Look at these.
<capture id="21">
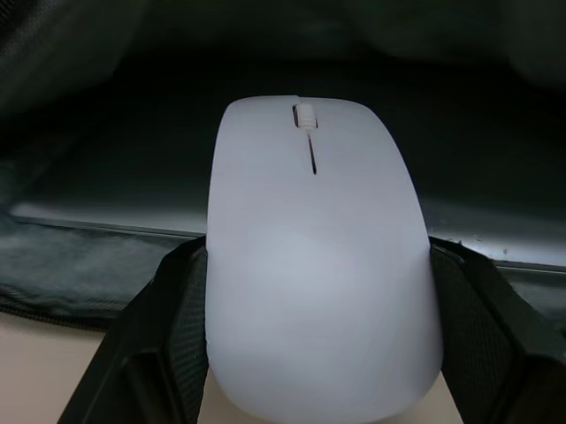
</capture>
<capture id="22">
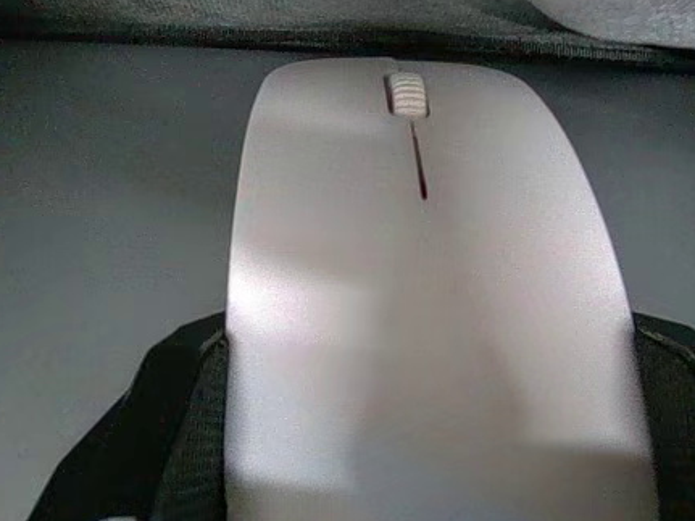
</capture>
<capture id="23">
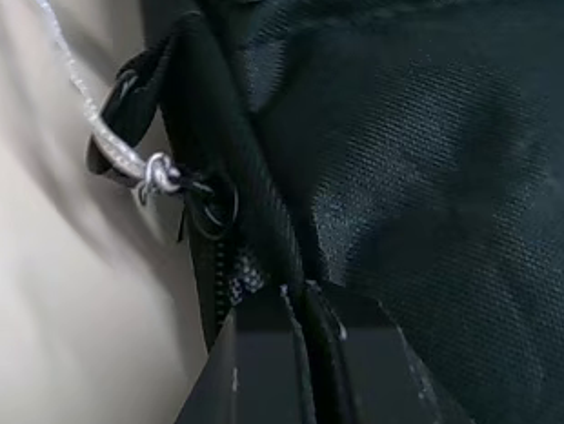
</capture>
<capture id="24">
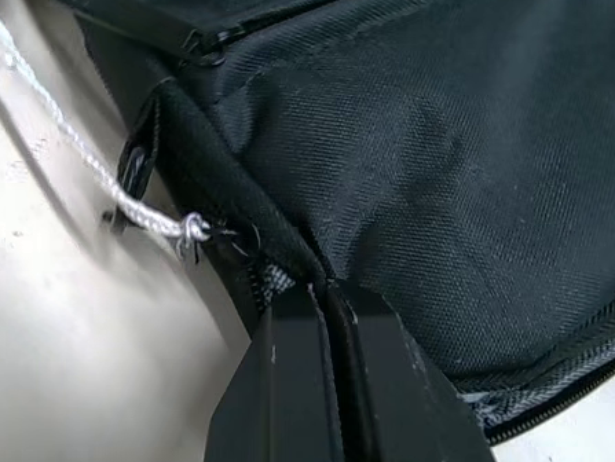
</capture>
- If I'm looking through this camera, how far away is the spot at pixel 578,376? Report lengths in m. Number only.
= 0.111
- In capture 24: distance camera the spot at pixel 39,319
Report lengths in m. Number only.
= 0.104
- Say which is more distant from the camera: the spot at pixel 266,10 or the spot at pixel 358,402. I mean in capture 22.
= spot at pixel 266,10
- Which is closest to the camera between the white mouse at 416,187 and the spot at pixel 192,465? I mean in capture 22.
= spot at pixel 192,465
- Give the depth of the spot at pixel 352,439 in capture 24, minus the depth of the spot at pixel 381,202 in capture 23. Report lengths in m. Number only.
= -0.042
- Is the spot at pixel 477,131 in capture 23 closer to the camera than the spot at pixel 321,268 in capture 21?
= nope
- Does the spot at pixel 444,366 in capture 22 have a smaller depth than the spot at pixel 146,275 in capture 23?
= yep
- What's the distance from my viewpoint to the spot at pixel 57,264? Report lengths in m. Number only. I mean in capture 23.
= 0.119
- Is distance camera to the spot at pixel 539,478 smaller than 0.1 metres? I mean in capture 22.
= yep
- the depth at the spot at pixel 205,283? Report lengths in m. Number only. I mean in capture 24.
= 0.120
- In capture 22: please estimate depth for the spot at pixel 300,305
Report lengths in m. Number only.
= 0.089
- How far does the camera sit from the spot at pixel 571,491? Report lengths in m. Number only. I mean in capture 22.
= 0.078
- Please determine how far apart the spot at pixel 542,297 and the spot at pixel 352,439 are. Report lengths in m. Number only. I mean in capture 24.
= 0.063
